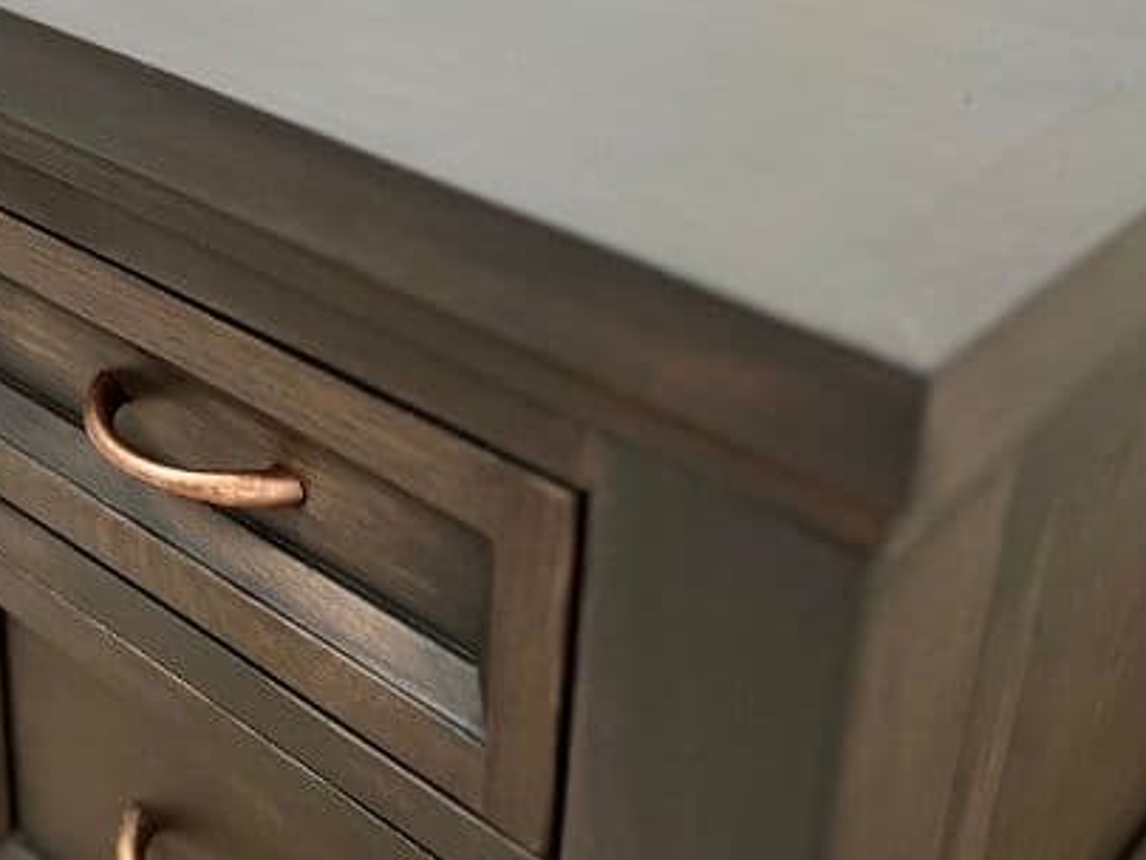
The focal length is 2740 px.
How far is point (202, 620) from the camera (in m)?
1.149
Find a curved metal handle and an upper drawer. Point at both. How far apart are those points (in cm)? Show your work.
Curved metal handle: at (182, 479), depth: about 109.6 cm
Upper drawer: at (207, 411), depth: about 111.2 cm
Difference in the image plane: about 2.7 cm
Depth difference = 111.2 - 109.6 = 1.6 cm
Total distance = sqrt(difference in the image plane^2 + depth difference^2) = sqrt(2.7^2 + 1.6^2) = 3.1 cm
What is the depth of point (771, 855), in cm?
94.2
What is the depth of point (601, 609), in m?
0.964
